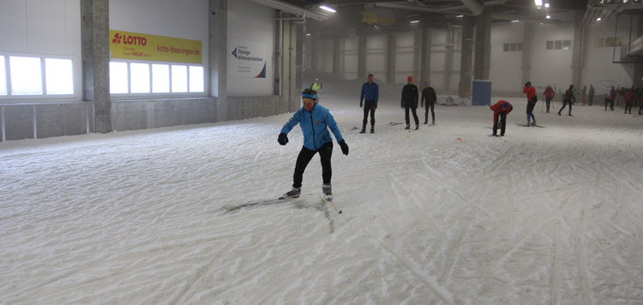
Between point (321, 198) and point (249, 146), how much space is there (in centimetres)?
598

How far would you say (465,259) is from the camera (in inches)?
201

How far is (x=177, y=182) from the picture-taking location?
8.42m

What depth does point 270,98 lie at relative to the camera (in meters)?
23.3

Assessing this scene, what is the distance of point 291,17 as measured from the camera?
76.5 ft

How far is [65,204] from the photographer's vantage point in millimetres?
6875

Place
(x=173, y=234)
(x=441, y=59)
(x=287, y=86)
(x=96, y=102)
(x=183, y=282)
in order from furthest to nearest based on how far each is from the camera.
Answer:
(x=441, y=59)
(x=287, y=86)
(x=96, y=102)
(x=173, y=234)
(x=183, y=282)

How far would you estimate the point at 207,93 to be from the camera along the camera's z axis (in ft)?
64.8

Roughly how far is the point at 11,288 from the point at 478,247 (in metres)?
4.43

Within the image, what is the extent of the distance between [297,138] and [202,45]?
6788 millimetres

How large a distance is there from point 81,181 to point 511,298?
6.98 metres

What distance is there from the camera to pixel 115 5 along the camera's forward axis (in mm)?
15344

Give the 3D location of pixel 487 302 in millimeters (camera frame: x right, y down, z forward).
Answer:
(1343, 1211, 4117)

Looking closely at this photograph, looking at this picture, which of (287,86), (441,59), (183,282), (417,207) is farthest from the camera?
(441,59)

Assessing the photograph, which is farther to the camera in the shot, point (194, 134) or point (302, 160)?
point (194, 134)

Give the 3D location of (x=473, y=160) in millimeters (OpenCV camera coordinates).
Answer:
(3329, 178, 11125)

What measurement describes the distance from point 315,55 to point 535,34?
25.6 meters

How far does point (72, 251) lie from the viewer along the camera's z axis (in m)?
5.04

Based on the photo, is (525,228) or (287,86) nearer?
(525,228)

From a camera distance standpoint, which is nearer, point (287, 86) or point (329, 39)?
point (287, 86)

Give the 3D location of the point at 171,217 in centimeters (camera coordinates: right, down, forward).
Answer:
(-188, 81, 638)

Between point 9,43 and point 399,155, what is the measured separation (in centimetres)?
1002

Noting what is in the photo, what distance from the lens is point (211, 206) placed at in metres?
6.96
